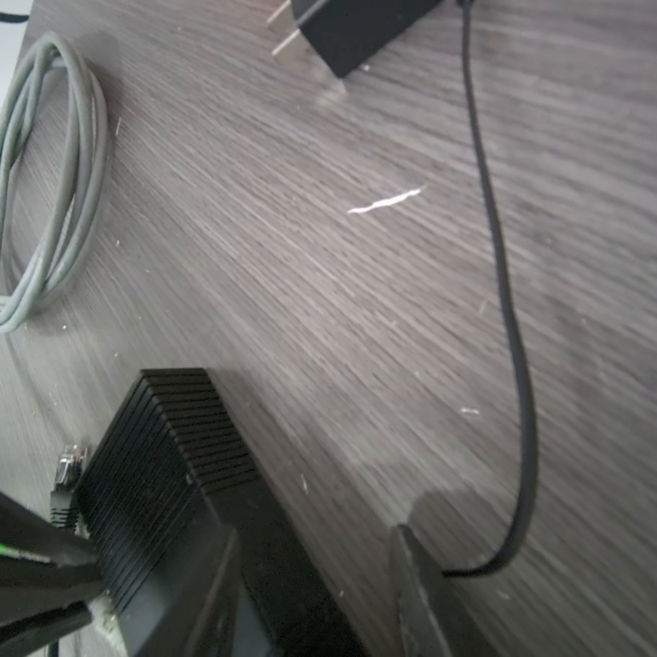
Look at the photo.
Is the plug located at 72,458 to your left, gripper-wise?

Yes

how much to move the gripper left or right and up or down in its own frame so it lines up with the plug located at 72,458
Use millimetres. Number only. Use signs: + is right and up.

(-129, -57)

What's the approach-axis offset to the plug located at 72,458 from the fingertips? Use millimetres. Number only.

86

